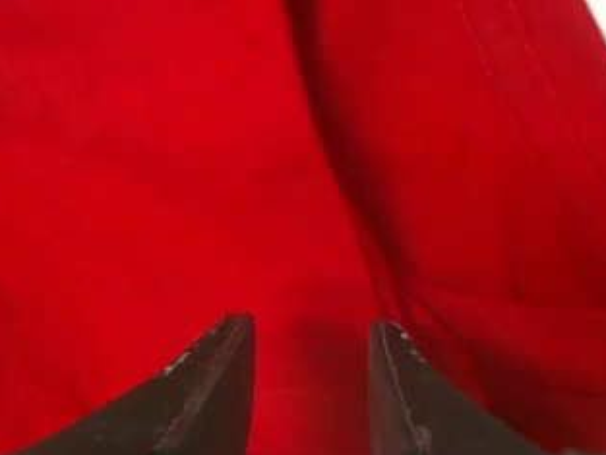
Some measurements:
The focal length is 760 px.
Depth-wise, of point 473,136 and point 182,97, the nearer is point 473,136.
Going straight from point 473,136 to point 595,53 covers 1.1 inches.
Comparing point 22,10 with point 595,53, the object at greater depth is point 22,10.
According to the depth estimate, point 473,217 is 5.9 inches from the camera.
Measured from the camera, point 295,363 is 6.9 inches away.
